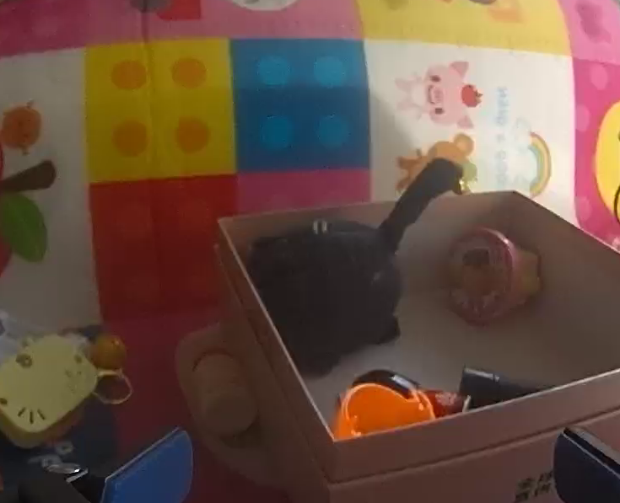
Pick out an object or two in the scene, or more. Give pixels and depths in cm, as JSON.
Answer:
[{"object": "pink round toy", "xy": [487, 273], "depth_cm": 36.1}, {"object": "black plush toy", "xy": [335, 281], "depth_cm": 30.7}, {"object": "yellow cat-shaped keychain", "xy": [48, 391], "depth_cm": 27.1}, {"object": "pink cardboard box", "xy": [537, 458], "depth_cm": 20.8}, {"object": "orange toy", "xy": [381, 408], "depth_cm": 24.6}]

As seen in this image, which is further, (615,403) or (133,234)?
(133,234)

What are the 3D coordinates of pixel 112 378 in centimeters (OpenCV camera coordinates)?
(-10.6, 6.7, 32.1)

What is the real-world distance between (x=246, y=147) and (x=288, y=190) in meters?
0.04

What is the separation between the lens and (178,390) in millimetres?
315

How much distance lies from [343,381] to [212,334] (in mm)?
89

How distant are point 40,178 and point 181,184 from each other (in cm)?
9.4

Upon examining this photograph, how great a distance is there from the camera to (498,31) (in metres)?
0.49

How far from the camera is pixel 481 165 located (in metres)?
0.49

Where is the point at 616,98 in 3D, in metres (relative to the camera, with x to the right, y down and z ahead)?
(0.284, -0.148, 0.531)

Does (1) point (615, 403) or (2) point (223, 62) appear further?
(2) point (223, 62)

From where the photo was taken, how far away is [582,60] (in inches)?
20.25

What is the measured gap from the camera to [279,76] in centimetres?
42.8

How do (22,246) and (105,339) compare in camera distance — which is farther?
(22,246)

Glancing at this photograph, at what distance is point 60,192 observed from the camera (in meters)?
0.38

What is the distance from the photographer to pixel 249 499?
0.25 metres

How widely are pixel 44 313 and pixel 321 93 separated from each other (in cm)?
23.9

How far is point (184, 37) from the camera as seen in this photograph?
0.41m
